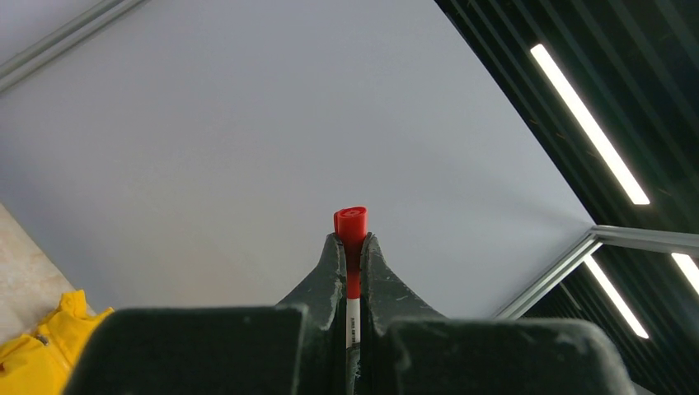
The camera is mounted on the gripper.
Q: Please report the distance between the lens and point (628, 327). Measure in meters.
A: 3.228 m
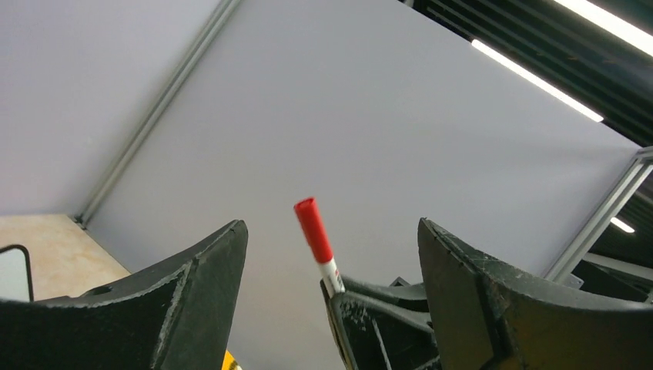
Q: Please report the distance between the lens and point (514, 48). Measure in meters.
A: 2.452 m
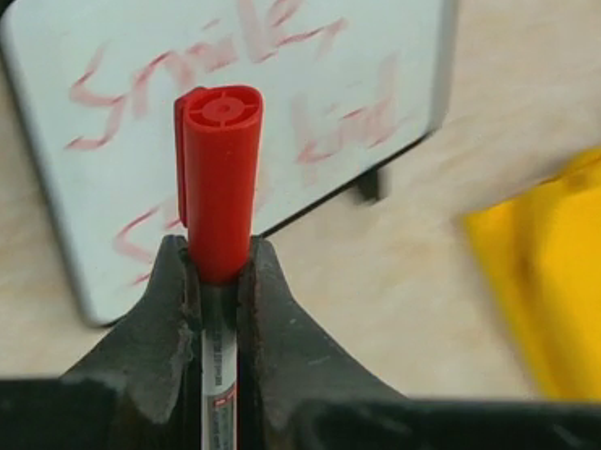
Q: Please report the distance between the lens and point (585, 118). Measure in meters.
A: 0.645 m
